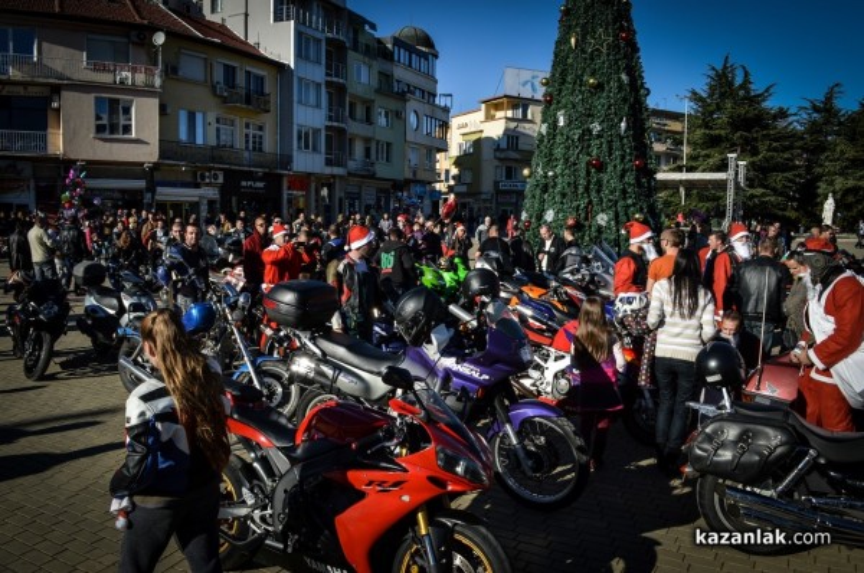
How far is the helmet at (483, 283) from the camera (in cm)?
614.5
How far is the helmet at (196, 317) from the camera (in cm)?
584.8
